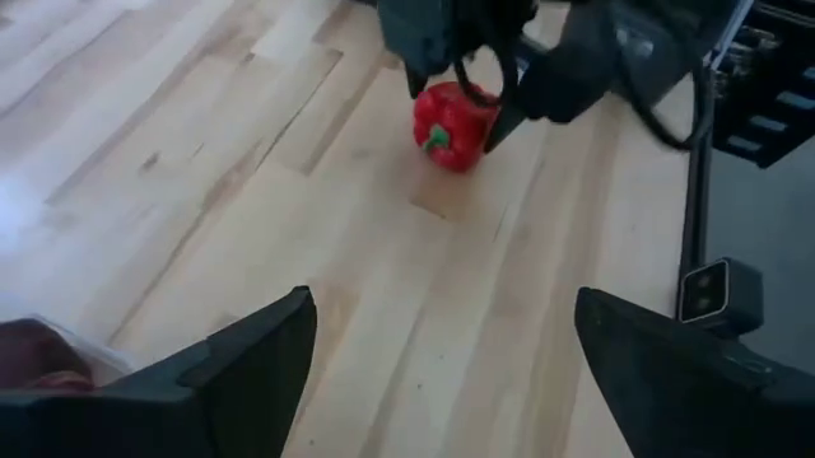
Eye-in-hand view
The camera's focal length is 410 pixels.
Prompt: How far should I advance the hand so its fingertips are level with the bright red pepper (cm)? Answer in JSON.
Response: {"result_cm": 24.3}

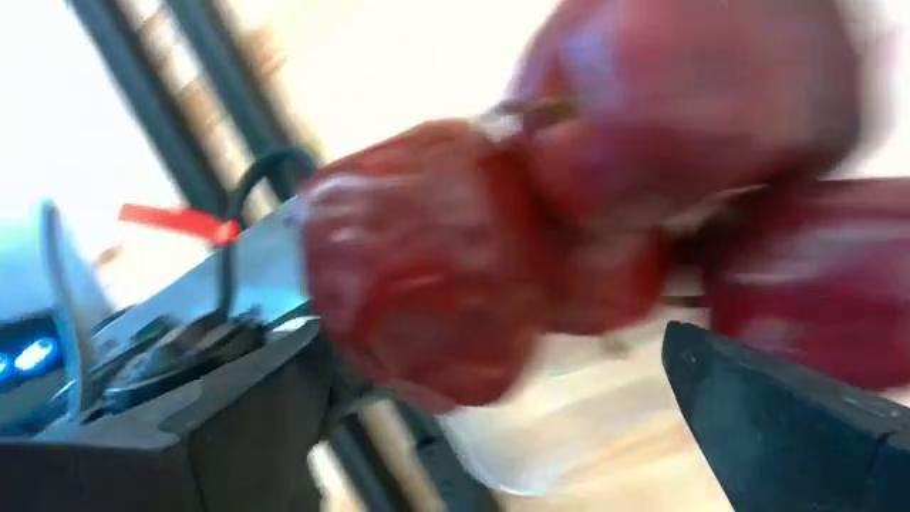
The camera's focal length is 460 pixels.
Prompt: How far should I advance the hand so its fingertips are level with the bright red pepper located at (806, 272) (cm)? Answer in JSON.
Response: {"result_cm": 1.7}

